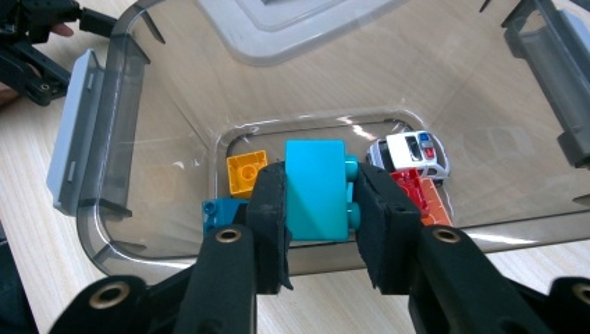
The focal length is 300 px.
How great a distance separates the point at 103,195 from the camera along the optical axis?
12.9 centimetres

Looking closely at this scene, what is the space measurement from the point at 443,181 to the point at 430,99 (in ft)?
0.236

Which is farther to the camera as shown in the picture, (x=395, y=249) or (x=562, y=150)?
(x=562, y=150)

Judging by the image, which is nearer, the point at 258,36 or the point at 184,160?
the point at 184,160

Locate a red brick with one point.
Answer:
(409,185)

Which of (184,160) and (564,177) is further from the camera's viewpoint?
(184,160)

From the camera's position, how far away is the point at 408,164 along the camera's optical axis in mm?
220

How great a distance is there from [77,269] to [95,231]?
0.527ft

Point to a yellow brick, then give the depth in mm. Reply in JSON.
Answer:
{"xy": [246, 170], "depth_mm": 247}

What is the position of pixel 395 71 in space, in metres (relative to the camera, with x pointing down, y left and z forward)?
(-0.084, -0.089, 0.262)

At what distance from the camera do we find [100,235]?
0.393 ft

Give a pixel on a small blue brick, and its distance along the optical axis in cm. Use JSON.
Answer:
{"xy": [217, 209], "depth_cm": 21.6}

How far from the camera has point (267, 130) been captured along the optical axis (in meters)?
0.284

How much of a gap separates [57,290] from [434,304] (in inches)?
11.03

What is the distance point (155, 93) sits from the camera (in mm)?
187

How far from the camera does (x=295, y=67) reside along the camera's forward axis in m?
0.308

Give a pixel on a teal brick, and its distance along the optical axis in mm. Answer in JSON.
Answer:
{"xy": [316, 188], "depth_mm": 98}

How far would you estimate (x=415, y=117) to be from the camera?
0.282m

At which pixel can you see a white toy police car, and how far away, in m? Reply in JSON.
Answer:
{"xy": [416, 155], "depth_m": 0.222}

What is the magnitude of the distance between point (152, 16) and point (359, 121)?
0.609ft

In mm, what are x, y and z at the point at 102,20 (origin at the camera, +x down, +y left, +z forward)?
(-154, 199, 312)

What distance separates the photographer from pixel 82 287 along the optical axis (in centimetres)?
23.4
